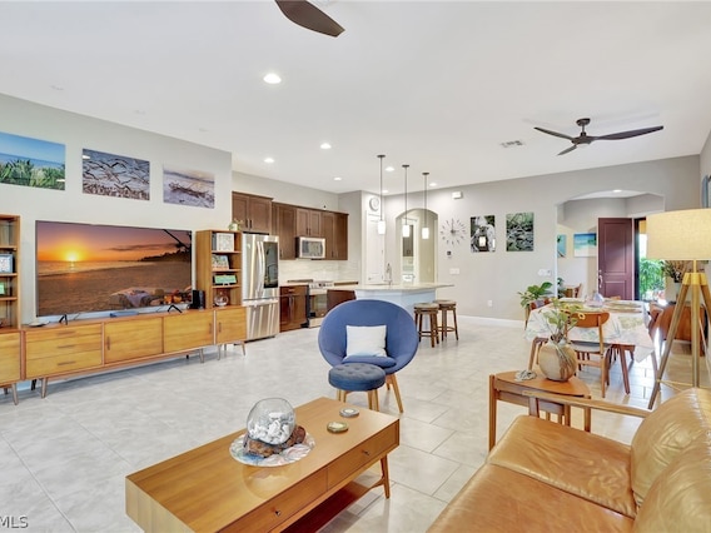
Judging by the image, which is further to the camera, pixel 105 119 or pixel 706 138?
pixel 706 138

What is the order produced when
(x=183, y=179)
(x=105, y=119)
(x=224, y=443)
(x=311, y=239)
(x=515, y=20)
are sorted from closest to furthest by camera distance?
(x=224, y=443) < (x=515, y=20) < (x=105, y=119) < (x=183, y=179) < (x=311, y=239)

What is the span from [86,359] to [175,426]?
64.8 inches

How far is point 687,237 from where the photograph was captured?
8.49ft

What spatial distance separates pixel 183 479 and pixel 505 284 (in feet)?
24.8

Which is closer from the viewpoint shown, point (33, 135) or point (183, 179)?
point (33, 135)

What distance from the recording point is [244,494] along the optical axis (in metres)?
1.42

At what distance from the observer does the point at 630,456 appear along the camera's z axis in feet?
5.88

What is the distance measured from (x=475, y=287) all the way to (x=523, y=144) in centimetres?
356

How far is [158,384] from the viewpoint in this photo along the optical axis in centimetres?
412

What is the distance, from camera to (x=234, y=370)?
15.3 ft

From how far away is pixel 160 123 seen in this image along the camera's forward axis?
460 cm

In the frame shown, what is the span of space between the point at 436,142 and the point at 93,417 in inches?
196

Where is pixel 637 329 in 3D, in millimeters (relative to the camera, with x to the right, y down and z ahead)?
(2745, 616, 3956)

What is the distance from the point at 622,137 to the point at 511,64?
1.94m

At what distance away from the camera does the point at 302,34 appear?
2866mm

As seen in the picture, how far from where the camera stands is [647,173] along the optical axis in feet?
21.9

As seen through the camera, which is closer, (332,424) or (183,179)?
(332,424)

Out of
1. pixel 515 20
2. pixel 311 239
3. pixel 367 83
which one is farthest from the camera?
pixel 311 239

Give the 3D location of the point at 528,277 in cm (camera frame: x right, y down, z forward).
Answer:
(337, 21, 782)

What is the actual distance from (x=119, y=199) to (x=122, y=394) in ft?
7.59

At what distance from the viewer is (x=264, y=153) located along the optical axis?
5.88m

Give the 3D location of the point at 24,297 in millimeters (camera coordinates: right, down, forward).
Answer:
(-3393, 314, 3881)
